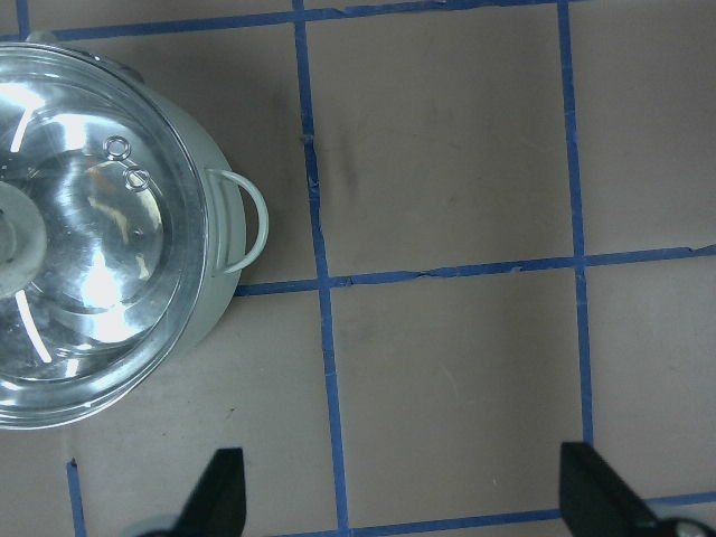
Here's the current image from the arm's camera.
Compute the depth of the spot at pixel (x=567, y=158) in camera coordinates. 47.0 centimeters.
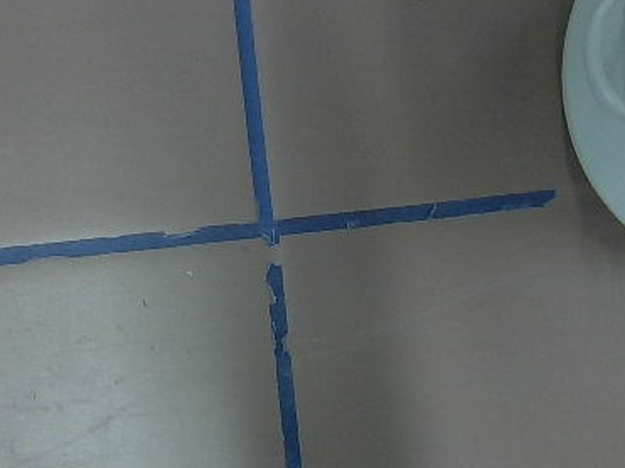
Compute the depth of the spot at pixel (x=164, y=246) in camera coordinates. 47.1 centimeters.
